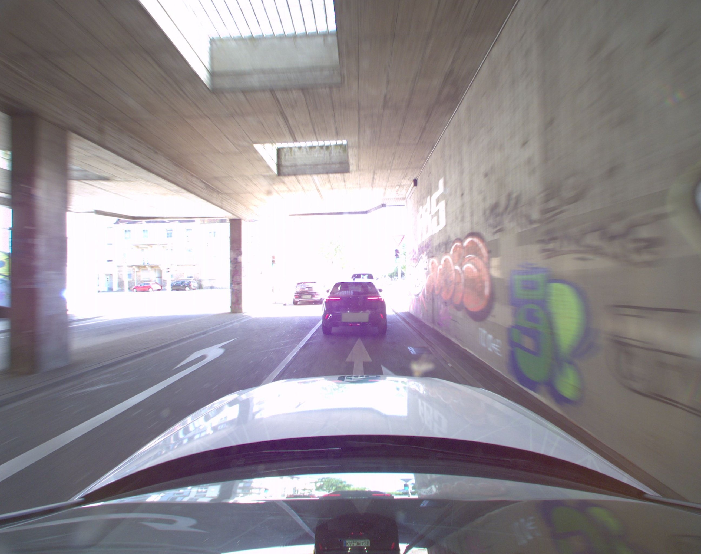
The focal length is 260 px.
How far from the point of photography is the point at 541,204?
2.92m

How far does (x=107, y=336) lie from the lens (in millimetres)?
7220

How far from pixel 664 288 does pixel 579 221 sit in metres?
0.88

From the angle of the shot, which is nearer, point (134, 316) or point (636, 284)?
point (636, 284)

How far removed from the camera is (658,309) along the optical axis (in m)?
1.81

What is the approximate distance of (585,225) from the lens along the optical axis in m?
2.37

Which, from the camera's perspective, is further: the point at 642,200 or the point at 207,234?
the point at 207,234

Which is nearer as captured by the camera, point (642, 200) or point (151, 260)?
point (642, 200)

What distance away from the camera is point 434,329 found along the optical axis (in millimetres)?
7087

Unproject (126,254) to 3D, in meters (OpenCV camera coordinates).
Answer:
(-11.99, -1.05, 13.73)

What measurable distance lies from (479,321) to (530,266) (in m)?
1.62

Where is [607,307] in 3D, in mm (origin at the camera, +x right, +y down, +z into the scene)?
(2109, 267, 2193)

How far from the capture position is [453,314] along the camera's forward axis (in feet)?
19.1

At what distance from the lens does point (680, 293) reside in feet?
5.54

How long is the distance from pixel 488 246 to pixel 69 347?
284 inches

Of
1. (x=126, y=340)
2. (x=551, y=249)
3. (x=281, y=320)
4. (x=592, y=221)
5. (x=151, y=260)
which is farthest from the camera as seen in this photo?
(x=151, y=260)

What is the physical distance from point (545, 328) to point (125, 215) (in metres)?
17.4

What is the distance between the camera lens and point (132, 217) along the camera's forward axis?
44.0 feet

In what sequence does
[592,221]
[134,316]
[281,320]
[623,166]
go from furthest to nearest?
1. [134,316]
2. [281,320]
3. [592,221]
4. [623,166]

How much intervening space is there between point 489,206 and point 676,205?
2.48 meters

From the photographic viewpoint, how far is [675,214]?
171 cm

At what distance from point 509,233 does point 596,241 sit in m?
1.34

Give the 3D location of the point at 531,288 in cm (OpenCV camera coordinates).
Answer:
(210, 16, 313)
